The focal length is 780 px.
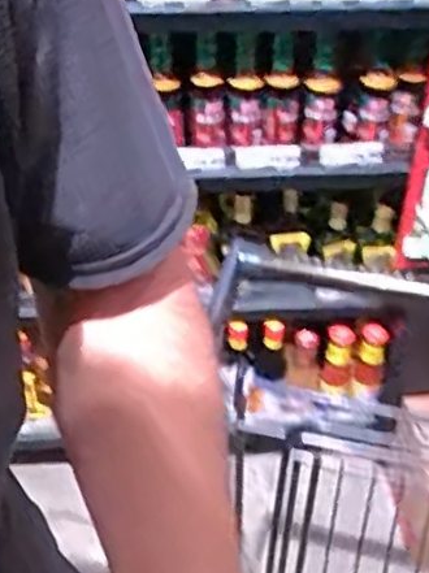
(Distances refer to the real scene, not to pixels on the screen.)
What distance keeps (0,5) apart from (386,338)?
3.981ft

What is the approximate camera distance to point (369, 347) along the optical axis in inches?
55.16

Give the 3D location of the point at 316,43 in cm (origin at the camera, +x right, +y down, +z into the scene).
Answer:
(13.9, -32.8, 106.3)

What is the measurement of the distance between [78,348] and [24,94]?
0.148m

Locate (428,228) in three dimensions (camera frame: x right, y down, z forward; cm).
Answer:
(29.6, -8.0, 107.1)

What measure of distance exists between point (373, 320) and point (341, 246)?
0.178m

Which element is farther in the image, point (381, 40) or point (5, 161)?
point (381, 40)

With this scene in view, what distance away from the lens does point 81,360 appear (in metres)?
0.390

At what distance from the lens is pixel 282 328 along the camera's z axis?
53.32 inches

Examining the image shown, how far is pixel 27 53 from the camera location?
0.900 ft

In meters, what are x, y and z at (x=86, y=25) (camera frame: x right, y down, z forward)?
(-0.047, -0.097, 0.294)

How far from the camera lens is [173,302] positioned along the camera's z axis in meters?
0.391

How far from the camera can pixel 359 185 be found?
47.59 inches

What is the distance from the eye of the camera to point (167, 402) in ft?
1.249

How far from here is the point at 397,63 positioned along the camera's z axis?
104.7 cm

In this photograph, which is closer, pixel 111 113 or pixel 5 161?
pixel 5 161

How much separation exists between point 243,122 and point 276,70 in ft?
0.281

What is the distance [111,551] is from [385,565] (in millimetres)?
349

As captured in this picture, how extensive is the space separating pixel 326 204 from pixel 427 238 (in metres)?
0.223

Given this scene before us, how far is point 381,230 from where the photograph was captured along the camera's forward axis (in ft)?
4.068

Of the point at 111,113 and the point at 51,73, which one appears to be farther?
the point at 111,113

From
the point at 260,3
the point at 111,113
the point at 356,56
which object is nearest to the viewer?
the point at 111,113

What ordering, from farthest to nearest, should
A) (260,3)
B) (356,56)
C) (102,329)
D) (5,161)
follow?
(356,56) → (260,3) → (102,329) → (5,161)
